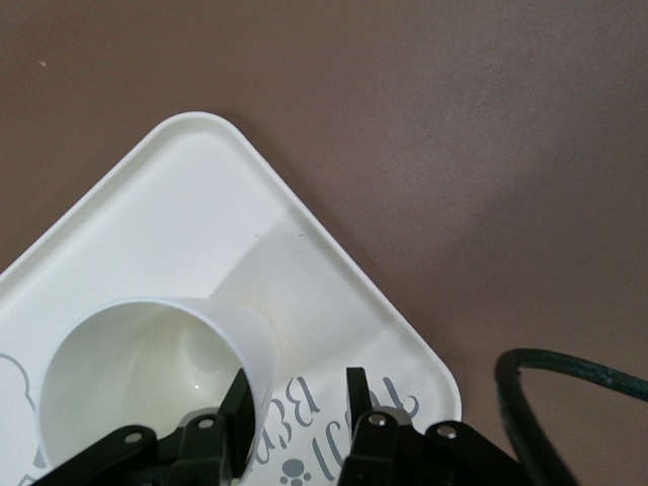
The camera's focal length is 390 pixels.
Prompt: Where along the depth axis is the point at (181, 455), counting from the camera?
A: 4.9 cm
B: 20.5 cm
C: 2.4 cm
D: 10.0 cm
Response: D: 10.0 cm

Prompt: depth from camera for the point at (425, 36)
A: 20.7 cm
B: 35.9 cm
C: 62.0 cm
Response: A: 20.7 cm

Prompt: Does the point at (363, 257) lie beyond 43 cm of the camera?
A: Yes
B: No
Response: B: No

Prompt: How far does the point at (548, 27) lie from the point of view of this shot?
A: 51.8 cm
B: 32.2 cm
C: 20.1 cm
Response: C: 20.1 cm

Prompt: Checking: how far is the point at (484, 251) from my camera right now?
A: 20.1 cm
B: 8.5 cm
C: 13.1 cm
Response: A: 20.1 cm

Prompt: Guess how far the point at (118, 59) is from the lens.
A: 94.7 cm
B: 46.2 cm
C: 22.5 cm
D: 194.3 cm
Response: C: 22.5 cm

